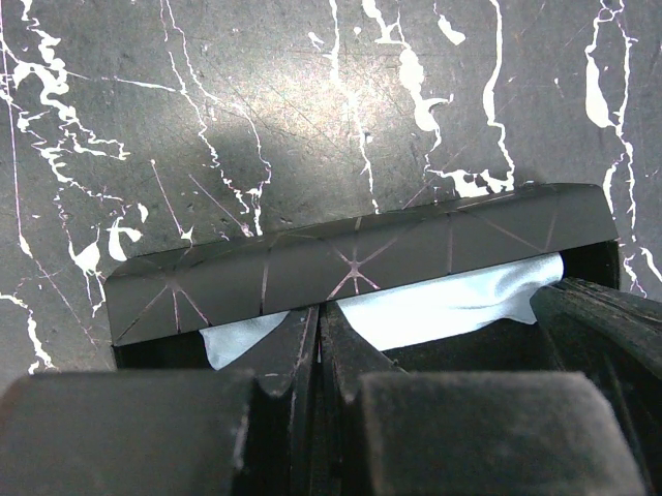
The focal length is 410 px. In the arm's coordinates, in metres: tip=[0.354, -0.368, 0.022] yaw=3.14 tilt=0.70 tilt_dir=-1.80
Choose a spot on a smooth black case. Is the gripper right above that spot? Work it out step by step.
Smooth black case: at (363, 259)
Spot straight below the gripper: (317, 299)
Error right in the image ~ 0.009 m
Error up in the image ~ 0.021 m
Image right, in the arm's axes = (cos(yaw), sin(yaw)) = (cos(3.14), sin(3.14)) = (-1.000, 0.002)
Image up, in the arm's axes = (-sin(yaw), cos(yaw)) = (-0.002, -1.000)
Move = error right * image right + error up * image up = 0.009 * (-1.000, 0.002) + 0.021 * (-0.002, -1.000) = (-0.009, -0.021) m
Goal = tip + move = (0.354, -0.368) + (-0.009, -0.021) = (0.345, -0.389) m
Length of the move = sqrt((-0.009)**2 + (-0.021)**2) = 0.023 m
Lined up (within 0.02 m)? 0.023 >= 0.02, so no
